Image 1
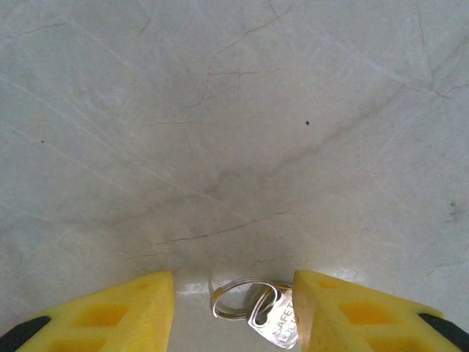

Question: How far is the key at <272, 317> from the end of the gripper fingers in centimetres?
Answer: 2.1 cm in a straight line.

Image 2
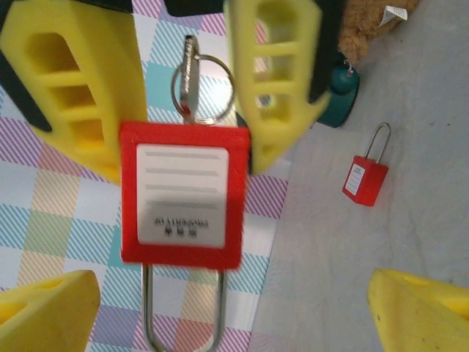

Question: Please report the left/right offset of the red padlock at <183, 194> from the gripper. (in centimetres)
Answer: From here, 1.5 cm left.

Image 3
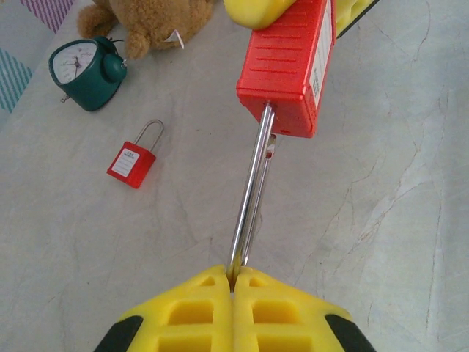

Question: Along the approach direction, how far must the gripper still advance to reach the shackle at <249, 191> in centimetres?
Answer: 0.5 cm or so.

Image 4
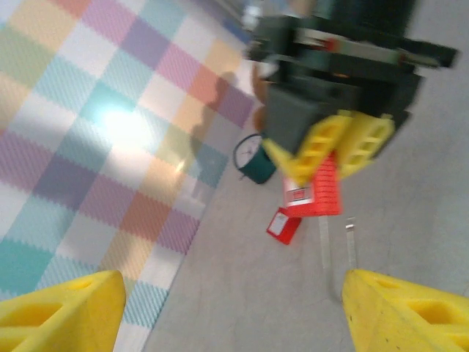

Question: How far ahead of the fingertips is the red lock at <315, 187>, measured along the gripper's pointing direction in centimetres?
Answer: 9.4 cm forward.

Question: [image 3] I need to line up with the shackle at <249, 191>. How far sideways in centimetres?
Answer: It comes to 0.5 cm right.

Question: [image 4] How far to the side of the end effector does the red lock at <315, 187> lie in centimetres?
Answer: Maybe 5.4 cm right.

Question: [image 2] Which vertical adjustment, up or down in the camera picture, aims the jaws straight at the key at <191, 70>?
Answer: Up, in the image.

